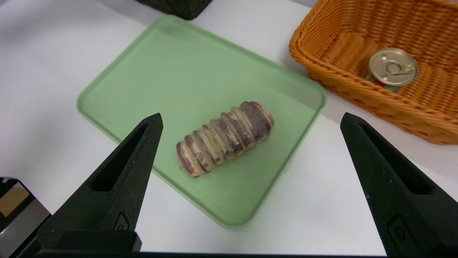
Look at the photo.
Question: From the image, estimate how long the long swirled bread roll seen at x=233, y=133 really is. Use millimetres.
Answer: close to 150 millimetres

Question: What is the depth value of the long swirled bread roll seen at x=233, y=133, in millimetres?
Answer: I'd say 329 millimetres.

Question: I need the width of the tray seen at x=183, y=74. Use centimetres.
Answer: About 26.8 centimetres.

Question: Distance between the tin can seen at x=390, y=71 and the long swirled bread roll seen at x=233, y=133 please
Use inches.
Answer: They're about 9.7 inches apart.

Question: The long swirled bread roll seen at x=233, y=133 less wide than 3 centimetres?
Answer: Nope.

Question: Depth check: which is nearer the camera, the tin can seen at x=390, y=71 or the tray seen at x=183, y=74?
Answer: It looks like the tin can is nearer.

